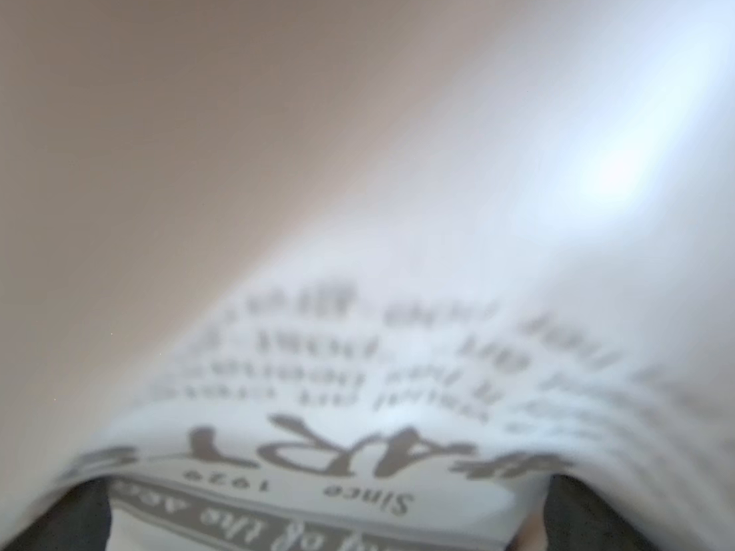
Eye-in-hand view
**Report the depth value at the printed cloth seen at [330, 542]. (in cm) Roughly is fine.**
It's 11cm away.

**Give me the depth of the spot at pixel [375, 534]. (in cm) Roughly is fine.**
Its depth is about 11cm.

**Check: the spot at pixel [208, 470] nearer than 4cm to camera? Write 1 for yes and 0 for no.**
0

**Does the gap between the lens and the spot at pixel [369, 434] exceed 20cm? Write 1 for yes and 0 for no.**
0

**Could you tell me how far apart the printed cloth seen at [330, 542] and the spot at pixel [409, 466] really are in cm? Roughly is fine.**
They're about 3cm apart.

